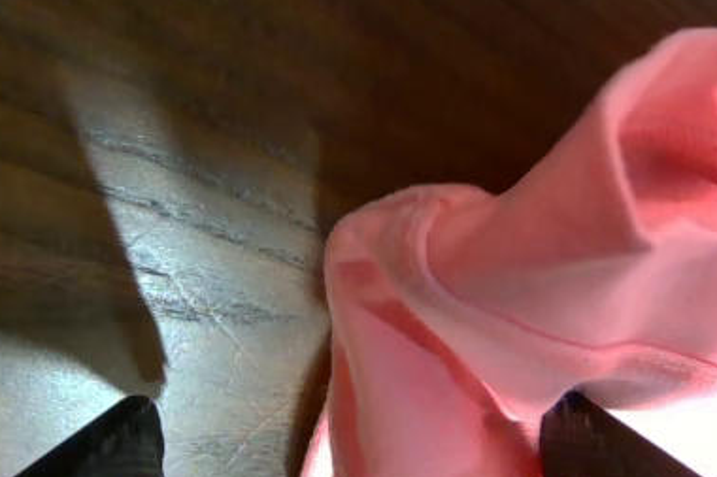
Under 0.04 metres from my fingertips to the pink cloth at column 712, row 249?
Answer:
no
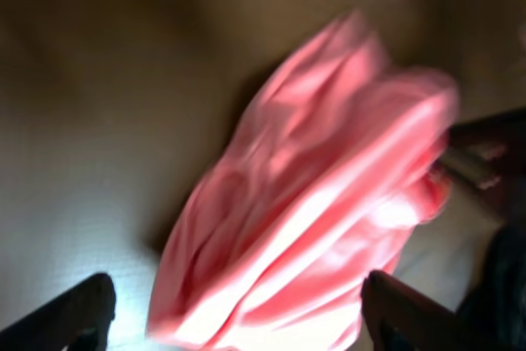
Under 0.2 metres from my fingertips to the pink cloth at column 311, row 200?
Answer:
yes
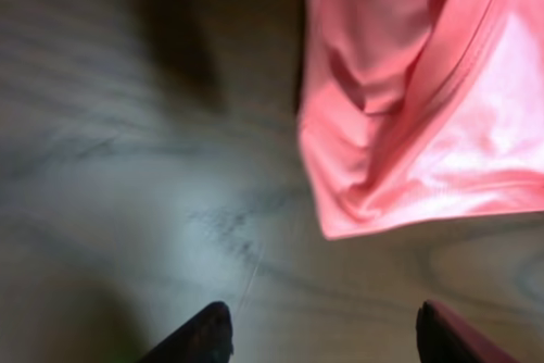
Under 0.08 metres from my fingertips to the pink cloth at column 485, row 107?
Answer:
no
